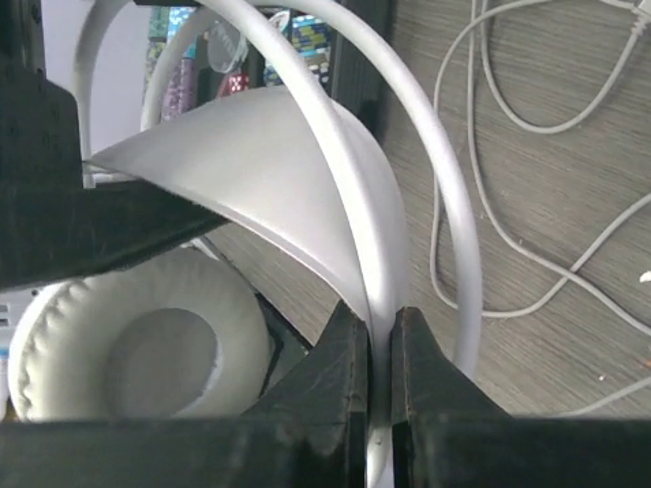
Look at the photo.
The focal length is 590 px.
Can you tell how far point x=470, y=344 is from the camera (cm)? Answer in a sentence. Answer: In this image, the depth of point x=470, y=344 is roughly 15.0 cm.
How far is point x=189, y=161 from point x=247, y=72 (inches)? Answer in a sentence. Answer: A string stretched from point x=189, y=161 to point x=247, y=72 would measure 15.6 in.
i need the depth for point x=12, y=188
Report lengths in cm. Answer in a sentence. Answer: The camera sees point x=12, y=188 at a depth of 12.8 cm.
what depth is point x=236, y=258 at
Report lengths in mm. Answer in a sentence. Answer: From where the picture was taken, point x=236, y=258 is about 624 mm away.
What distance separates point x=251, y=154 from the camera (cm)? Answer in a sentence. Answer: Point x=251, y=154 has a depth from the camera of 14.2 cm.
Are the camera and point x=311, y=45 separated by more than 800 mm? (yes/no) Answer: No
